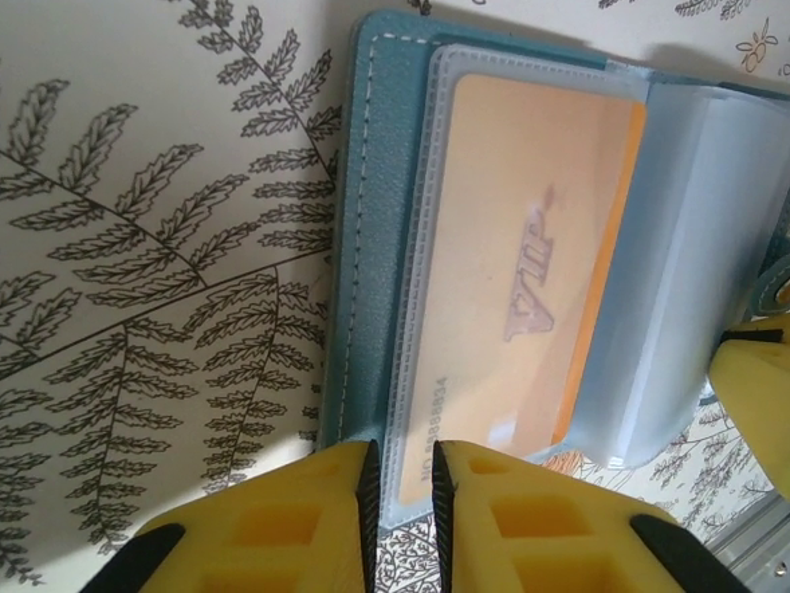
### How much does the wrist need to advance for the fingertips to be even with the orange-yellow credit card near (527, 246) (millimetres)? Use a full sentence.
The remaining forward travel before the fingers are even with the orange-yellow credit card near (527, 246) is 29 mm.

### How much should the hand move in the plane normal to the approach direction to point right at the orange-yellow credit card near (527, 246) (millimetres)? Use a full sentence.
In the gripper's own frame, pointing the fingers straight at the orange-yellow credit card near (527, 246) calls for a shift of 25 mm right and 30 mm up.

